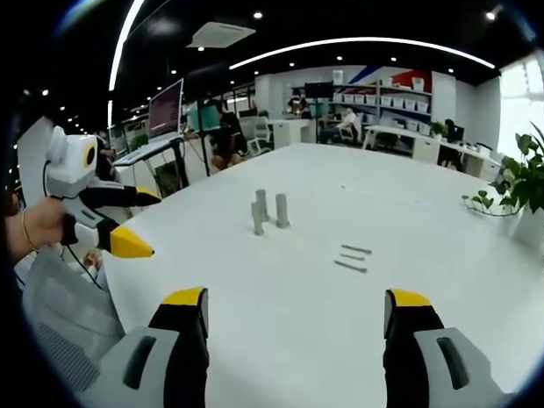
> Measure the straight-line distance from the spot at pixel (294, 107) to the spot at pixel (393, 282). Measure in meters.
4.74
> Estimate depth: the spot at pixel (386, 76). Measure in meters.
3.53
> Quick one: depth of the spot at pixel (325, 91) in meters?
3.36
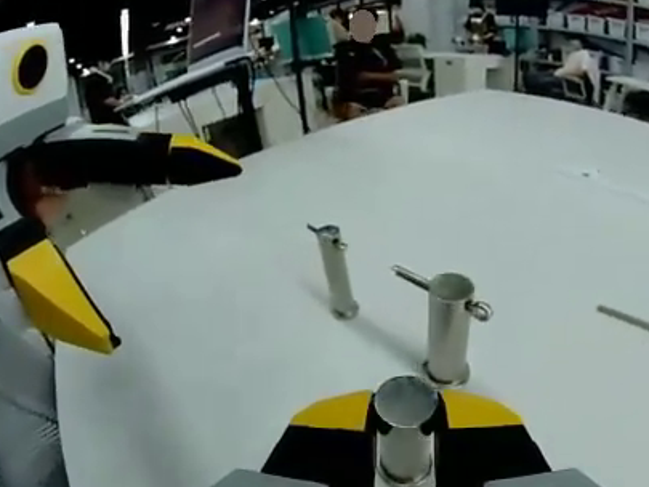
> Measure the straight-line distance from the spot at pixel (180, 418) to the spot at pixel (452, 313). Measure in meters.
0.16
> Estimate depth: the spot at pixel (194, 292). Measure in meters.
0.27
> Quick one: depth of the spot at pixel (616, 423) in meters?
0.10
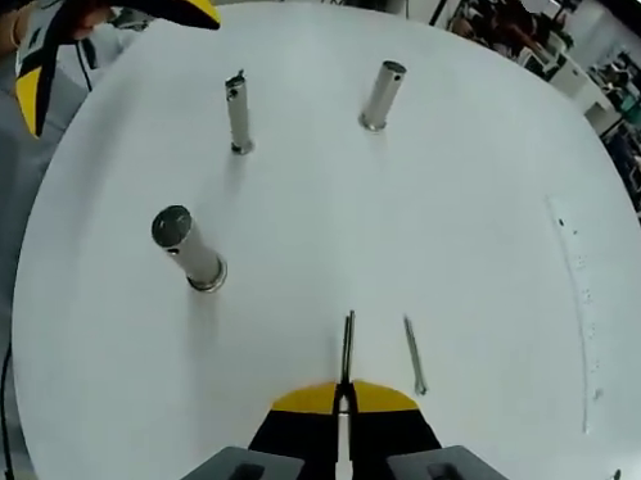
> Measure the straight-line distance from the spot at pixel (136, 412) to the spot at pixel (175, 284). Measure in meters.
0.09
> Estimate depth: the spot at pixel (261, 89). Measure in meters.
0.23
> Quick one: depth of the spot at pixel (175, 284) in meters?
0.15
